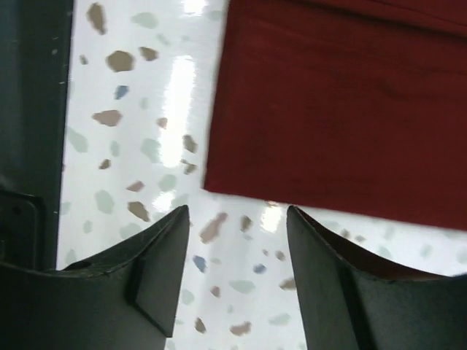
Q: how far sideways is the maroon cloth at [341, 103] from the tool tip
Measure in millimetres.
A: Right: 74 mm
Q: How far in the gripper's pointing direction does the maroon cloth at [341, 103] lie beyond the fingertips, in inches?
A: 3.5 in
